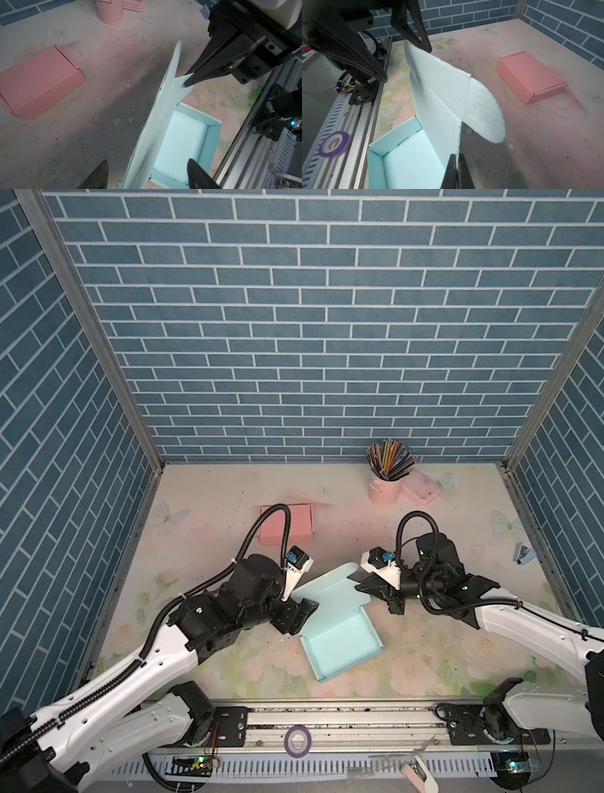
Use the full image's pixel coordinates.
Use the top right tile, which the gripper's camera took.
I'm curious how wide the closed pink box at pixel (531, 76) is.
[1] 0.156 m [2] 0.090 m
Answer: 1
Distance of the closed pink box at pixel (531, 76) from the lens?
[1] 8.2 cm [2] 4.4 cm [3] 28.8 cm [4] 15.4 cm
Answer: 3
